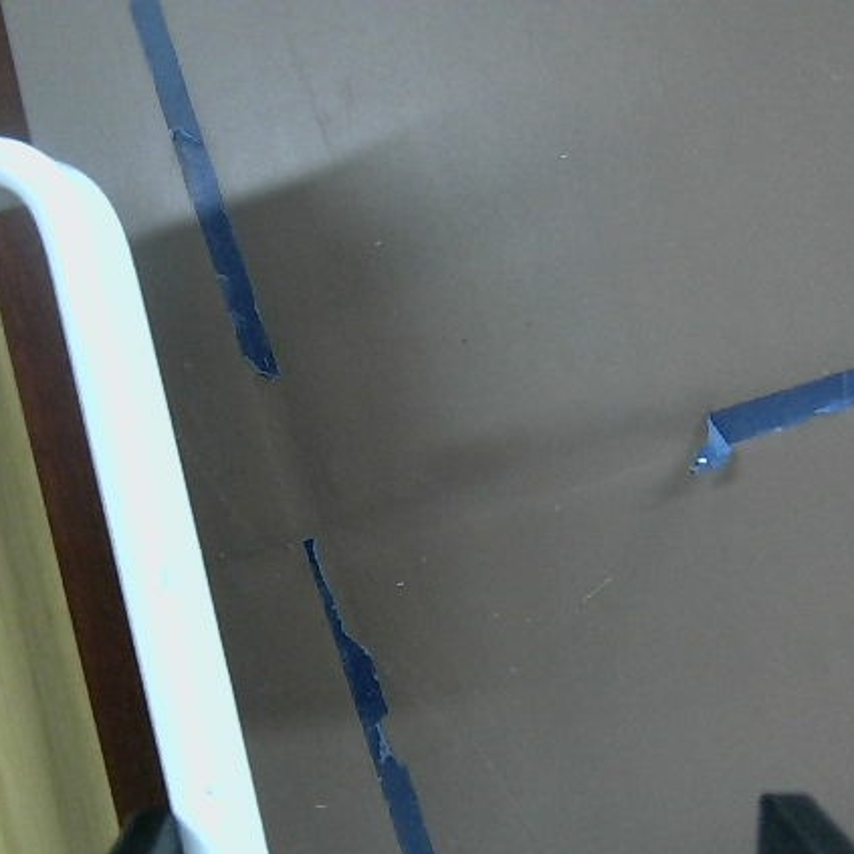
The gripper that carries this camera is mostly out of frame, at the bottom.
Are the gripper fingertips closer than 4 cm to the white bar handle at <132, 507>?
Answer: No
